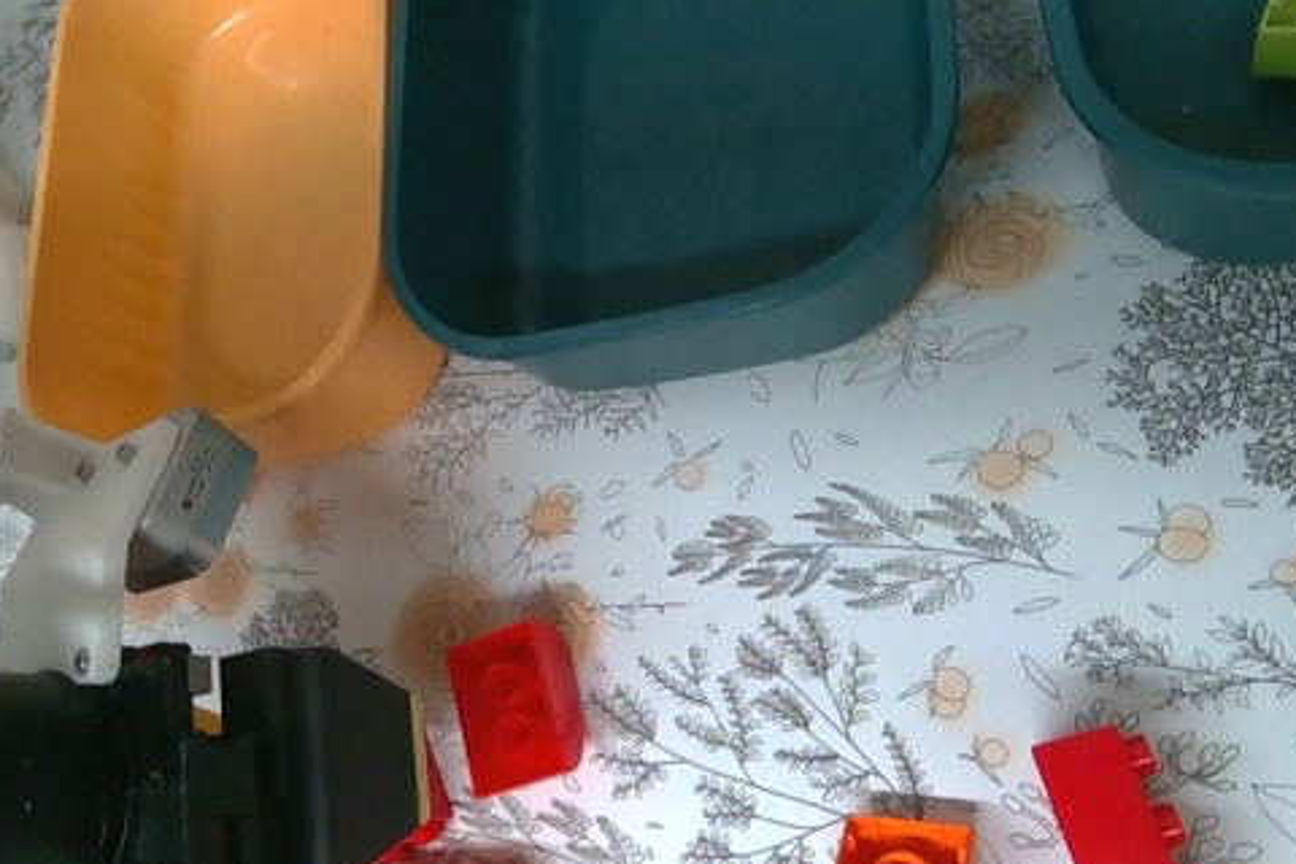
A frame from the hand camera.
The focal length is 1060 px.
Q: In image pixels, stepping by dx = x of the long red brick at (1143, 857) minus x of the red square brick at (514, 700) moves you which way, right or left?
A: right
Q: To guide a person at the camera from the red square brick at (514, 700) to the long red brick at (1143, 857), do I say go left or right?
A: right
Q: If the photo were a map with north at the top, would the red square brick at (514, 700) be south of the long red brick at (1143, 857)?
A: no
